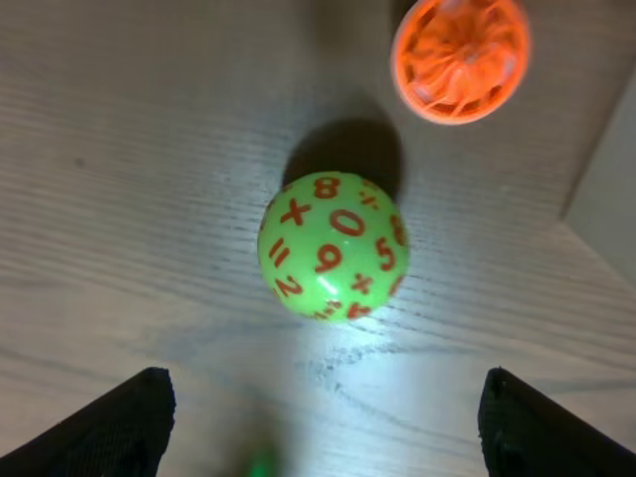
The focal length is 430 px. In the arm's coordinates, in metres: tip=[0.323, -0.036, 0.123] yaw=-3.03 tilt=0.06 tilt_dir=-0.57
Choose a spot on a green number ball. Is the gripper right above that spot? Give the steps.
Green number ball: pixel (334, 239)
Going straight down, the gripper lands at: (324, 252)
Offset right in the image ≈ 0.004 m
Offset up in the image ≈ 0.005 m
Image right, in the arm's axes = (cos(yaw), sin(yaw)) = (cos(-3.03), sin(-3.03)) = (-0.994, -0.111)
Image up, in the arm's axes = (-sin(yaw), cos(yaw)) = (0.111, -0.994)
Move = offset right · image right + offset up · image up = 0.004 · (-0.994, -0.111) + 0.005 · (0.111, -0.994) = (-0.003, -0.005) m
New position = tip + move = (0.323, -0.036) + (-0.003, -0.005) = (0.320, -0.041) m
Distance to move = √((-0.003)² + (-0.005)²) = 0.006 m
Lined up (within 0.02 m)? 0.006 < 0.02, so yes
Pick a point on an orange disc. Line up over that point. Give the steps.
Orange disc: pixel (461, 48)
Going straight down, the gripper lands at: (324, 252)
Offset right in the image ≈ 0.049 m
Offset up in the image ≈ 0.070 m
Image right, in the arm's axes = (cos(yaw), sin(yaw)) = (cos(-3.03), sin(-3.03)) = (-0.994, -0.111)
Image up, in the arm's axes = (-sin(yaw), cos(yaw)) = (0.111, -0.994)
Move = offset right · image right + offset up · image up = 0.049 · (-0.994, -0.111) + 0.070 · (0.111, -0.994) = (-0.041, -0.075) m
New position = tip + move = (0.323, -0.036) + (-0.041, -0.075) = (0.282, -0.111) m
Distance to move = √((-0.041)² + (-0.075)²) = 0.085 m
Lined up already (within 0.02 m)? 0.085 ≥ 0.02, so no
